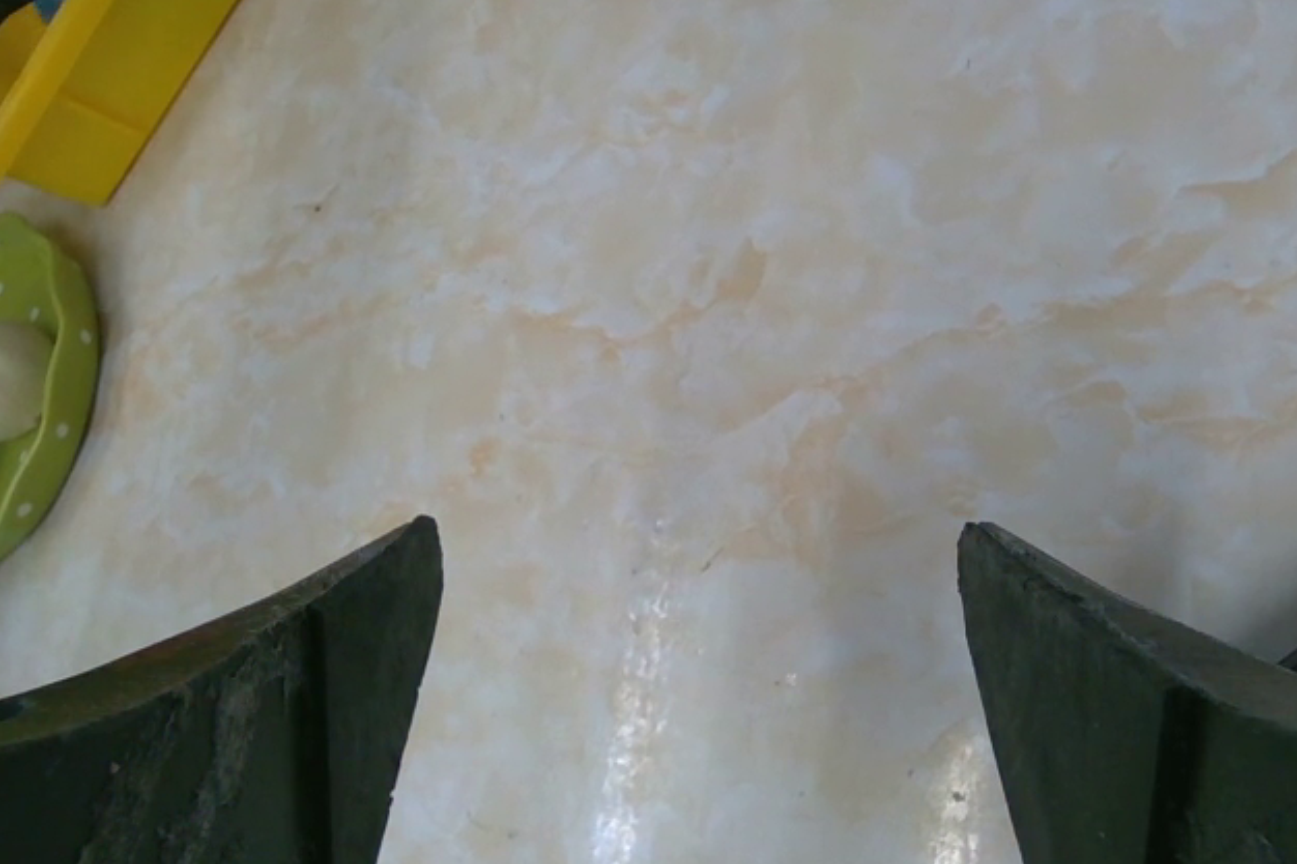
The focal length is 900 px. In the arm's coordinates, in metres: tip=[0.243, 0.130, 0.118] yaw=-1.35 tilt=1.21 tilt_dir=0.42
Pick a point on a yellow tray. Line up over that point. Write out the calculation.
Yellow tray: at (40, 117)
Spot straight below the gripper: (886, 598)
Offset right in the image ≈ -0.366 m
Offset up in the image ≈ 0.226 m
Image right, in the arm's axes = (cos(yaw), sin(yaw)) = (cos(-1.35), sin(-1.35)) = (0.219, -0.976)
Image up, in the arm's axes = (-sin(yaw), cos(yaw)) = (0.976, 0.219)
Move = offset right × image right + offset up × image up = -0.366 × (0.219, -0.976) + 0.226 × (0.976, 0.219) = (0.140, 0.407) m
New position = tip + move = (0.243, 0.130) + (0.140, 0.407) = (0.383, 0.537) m
Length of the move = √(0.140² + 0.407²) = 0.430 m
Lined up before the move (within 0.02 m)? 0.430 ≥ 0.02, so no
